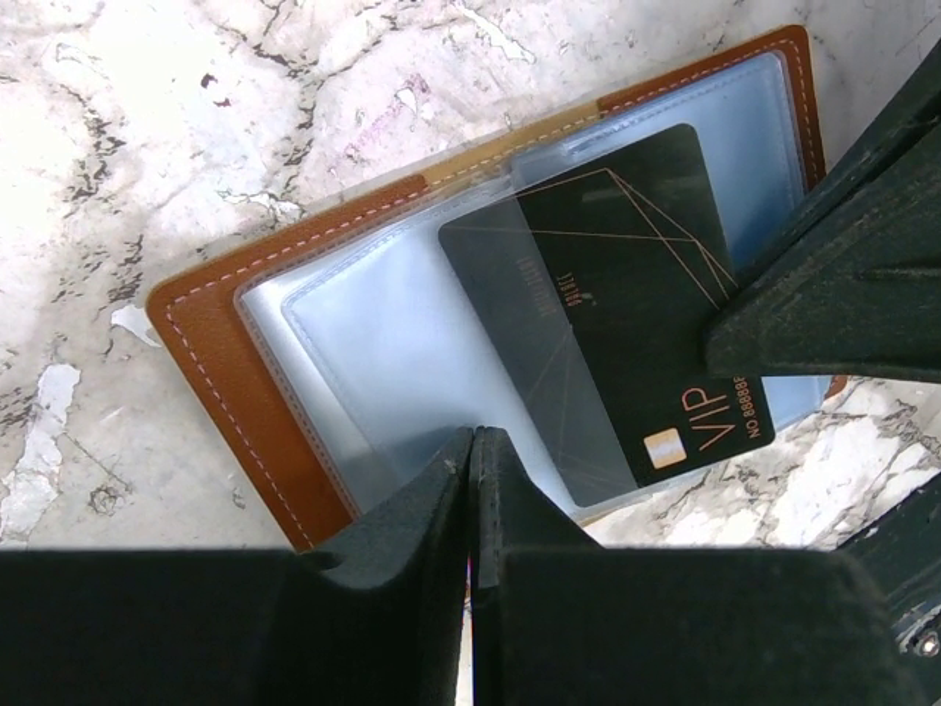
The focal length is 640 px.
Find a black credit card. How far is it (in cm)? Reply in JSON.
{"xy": [588, 261], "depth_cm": 13.5}
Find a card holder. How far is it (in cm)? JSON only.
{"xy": [212, 305], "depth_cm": 11.9}
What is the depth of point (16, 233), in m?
0.110
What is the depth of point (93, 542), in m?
0.130
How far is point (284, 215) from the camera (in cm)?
12.6
